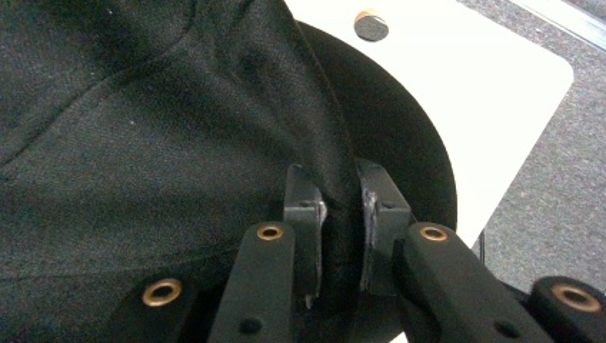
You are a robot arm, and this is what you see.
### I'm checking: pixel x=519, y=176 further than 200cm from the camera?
no

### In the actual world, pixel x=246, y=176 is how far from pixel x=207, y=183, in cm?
roughly 2cm

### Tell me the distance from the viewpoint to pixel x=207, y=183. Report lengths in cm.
Approximately 14cm.

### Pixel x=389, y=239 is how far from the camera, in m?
The camera is 0.08m from pixel x=389, y=239.

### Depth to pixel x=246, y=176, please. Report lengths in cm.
The depth is 14cm.

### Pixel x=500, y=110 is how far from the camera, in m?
About 0.39m from the camera.

